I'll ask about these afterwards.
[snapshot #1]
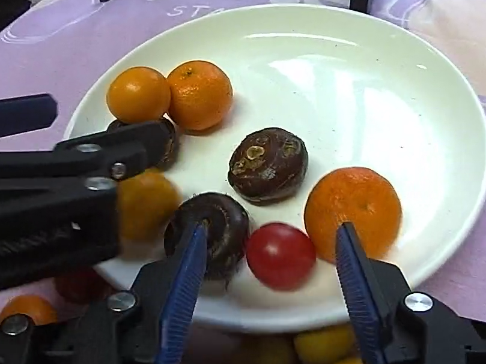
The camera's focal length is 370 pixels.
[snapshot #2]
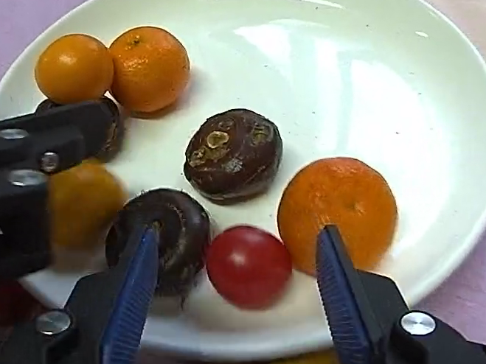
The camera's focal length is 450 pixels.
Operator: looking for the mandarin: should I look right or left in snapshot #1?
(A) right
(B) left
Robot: A
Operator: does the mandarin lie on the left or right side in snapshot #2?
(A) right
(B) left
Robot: A
